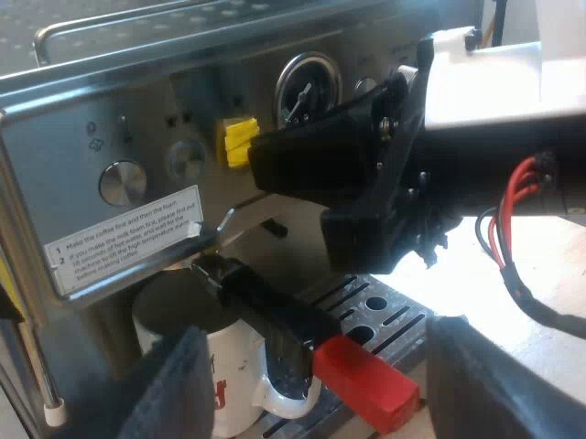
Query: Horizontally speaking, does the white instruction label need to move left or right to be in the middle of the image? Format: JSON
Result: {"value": "right"}
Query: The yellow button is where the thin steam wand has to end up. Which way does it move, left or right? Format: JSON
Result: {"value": "right"}
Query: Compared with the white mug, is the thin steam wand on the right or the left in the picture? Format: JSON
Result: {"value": "left"}
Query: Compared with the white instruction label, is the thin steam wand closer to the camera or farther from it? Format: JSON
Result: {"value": "farther"}
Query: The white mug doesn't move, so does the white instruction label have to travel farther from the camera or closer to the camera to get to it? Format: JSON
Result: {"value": "farther"}
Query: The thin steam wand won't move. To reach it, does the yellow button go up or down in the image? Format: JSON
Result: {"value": "down"}
